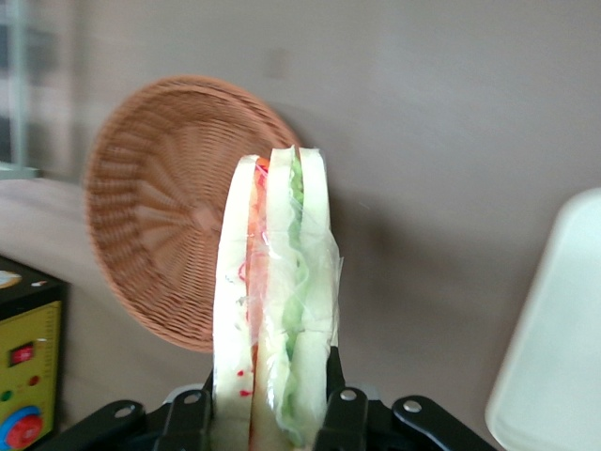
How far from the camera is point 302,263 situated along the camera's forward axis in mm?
152

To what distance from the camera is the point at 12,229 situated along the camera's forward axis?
56.4 cm

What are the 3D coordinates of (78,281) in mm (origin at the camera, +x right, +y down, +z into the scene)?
(-333, 75, 535)

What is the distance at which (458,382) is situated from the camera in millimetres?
377

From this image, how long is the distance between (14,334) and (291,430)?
0.52 metres

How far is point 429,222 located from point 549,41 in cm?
18.1

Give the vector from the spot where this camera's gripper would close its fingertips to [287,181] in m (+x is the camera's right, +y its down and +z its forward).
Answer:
(0.004, -0.077, 0.018)

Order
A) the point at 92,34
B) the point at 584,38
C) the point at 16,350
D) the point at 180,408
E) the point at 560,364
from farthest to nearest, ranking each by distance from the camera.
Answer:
1. the point at 16,350
2. the point at 92,34
3. the point at 560,364
4. the point at 584,38
5. the point at 180,408

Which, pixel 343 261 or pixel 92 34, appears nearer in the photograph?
pixel 343 261

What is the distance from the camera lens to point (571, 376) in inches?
13.35

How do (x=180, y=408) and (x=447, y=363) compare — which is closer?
(x=180, y=408)

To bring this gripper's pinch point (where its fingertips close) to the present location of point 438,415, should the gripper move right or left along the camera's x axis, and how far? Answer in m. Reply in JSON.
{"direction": "right", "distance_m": 0.050}

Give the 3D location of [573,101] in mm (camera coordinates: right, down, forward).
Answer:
(230, -110, 309)

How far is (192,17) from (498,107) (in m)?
0.34

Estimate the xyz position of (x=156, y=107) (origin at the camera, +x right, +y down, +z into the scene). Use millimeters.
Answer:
(-158, -132, 389)

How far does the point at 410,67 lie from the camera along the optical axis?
0.34m

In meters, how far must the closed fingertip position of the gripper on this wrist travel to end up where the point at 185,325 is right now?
0.30

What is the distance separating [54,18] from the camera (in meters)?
0.47

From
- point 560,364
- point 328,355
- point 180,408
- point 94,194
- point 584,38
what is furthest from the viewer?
point 94,194

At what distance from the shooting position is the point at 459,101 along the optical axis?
0.34m

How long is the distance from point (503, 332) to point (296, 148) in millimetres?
290

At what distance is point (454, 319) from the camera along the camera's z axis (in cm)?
36.8

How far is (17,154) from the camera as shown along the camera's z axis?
1.628 feet

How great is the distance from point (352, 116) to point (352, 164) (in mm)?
49

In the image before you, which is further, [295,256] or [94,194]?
[94,194]

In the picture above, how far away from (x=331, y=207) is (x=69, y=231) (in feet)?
1.29

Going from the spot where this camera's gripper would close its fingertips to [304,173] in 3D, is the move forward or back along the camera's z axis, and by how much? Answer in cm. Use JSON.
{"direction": "forward", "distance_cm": 2.3}
